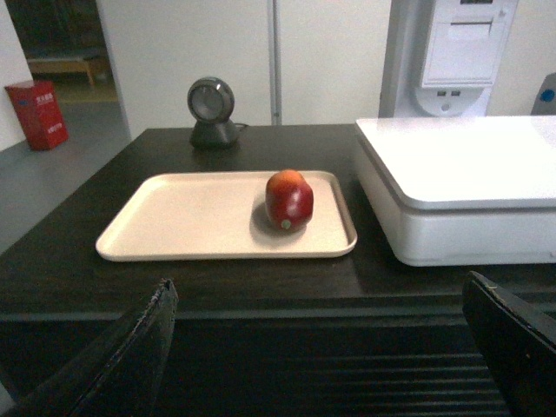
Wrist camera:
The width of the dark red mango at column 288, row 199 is 5.7 centimeters.
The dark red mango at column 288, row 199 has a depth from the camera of 40.6 centimeters.
